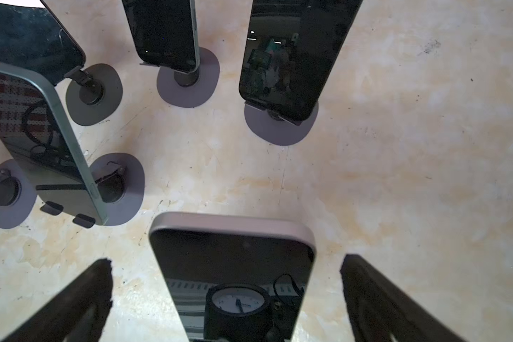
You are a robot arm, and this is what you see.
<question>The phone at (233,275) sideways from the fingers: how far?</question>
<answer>Right by 0.4 centimetres</answer>
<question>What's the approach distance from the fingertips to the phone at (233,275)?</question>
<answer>1.2 centimetres</answer>
